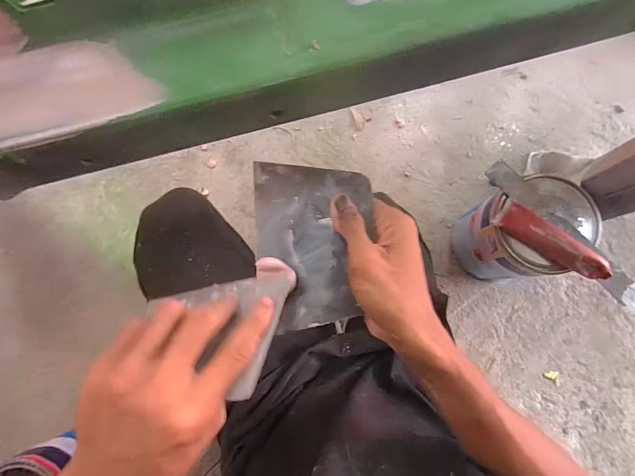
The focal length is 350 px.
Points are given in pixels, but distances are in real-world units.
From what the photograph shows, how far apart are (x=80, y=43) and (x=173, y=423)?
244mm

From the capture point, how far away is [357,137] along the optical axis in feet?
2.687

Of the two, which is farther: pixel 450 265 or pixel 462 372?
pixel 450 265

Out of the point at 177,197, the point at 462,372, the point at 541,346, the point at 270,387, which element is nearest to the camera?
the point at 462,372

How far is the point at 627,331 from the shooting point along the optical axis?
76.2 centimetres

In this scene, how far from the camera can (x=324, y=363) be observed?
1.600ft

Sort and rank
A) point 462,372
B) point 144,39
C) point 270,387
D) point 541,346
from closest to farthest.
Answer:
point 144,39 → point 462,372 → point 270,387 → point 541,346

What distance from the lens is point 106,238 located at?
81.4cm

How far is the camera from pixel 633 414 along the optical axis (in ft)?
2.496

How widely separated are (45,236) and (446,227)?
929mm

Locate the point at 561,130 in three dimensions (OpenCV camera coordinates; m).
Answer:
(0.572, -0.252, 0.820)

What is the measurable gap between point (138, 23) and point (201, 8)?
0.135 ft

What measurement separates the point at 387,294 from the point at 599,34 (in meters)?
0.252

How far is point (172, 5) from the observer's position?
0.223m

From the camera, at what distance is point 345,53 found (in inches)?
9.12

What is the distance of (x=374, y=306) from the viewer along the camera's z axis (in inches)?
9.86

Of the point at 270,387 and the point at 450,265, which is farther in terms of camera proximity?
the point at 450,265

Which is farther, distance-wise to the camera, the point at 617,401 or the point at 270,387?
the point at 617,401

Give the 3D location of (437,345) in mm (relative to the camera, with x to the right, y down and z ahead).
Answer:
(88, 79, 256)

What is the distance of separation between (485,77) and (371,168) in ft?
1.165

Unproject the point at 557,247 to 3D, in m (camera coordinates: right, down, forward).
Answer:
(0.360, 0.014, 0.525)

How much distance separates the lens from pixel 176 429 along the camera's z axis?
7.37 inches

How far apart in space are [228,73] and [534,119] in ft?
2.770
